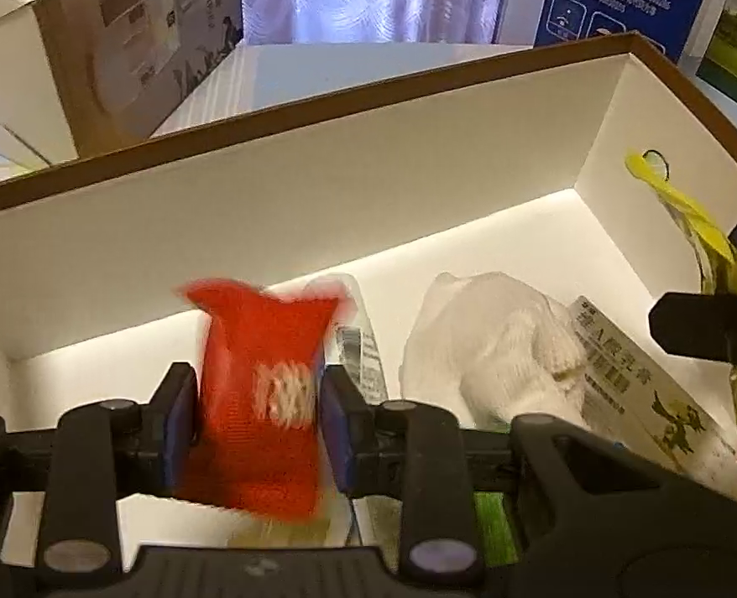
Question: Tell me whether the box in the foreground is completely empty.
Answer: No, it holds several items.

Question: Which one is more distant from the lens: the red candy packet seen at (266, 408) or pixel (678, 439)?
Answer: Pixel (678, 439)

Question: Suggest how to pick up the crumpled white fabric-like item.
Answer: Pinch a raised fold and lift gently.

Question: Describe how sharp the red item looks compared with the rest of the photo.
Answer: The red item is blurred, as if by motion, while most of the rest is fairly clear.

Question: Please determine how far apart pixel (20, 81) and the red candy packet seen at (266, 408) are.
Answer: Around 9.4 inches

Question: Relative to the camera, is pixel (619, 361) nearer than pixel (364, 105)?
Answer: No

